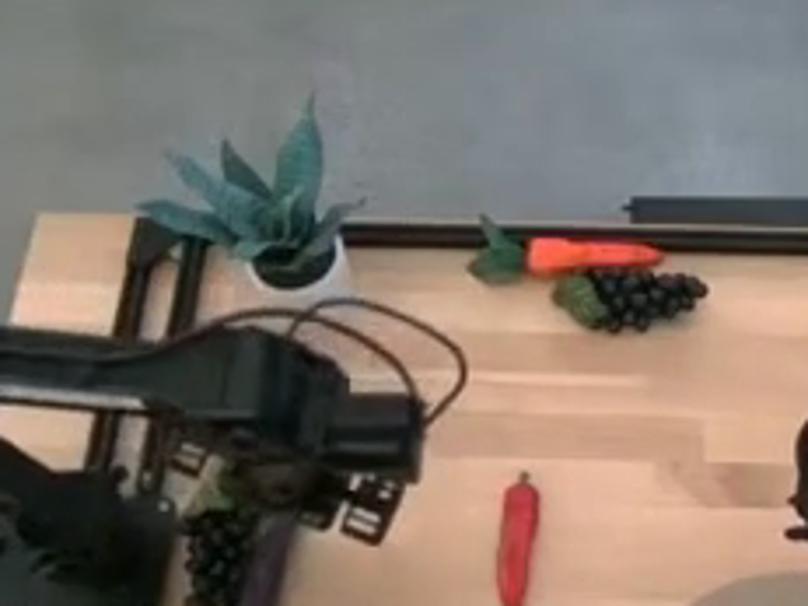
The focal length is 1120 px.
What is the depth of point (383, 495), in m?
0.854
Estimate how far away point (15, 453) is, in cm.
83.5
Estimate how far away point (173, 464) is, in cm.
85.2
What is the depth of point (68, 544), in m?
0.895
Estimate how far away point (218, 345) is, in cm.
69.4
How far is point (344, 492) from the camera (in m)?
0.857
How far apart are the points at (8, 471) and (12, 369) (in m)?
0.198
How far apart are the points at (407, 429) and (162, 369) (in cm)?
15.9
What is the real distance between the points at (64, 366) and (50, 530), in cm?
27.2
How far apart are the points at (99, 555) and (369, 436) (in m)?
0.318
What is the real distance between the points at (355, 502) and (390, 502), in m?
0.026
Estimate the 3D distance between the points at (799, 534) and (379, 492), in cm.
31.8
